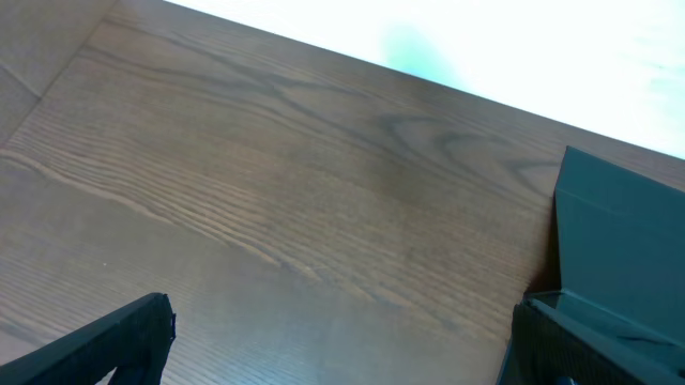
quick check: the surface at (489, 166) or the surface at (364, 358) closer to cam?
surface at (364, 358)
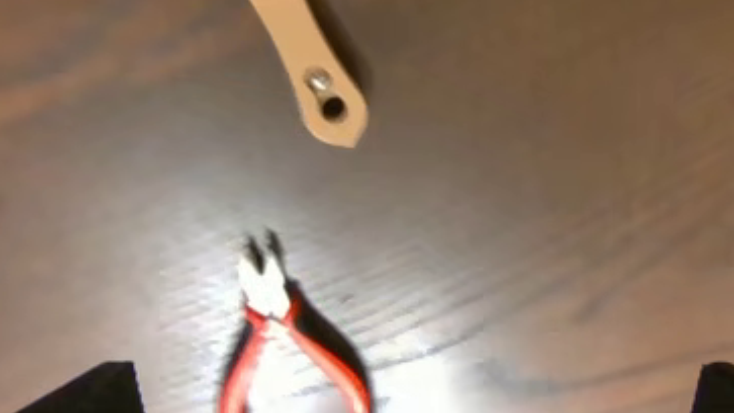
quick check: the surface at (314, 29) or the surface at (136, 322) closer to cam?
surface at (314, 29)
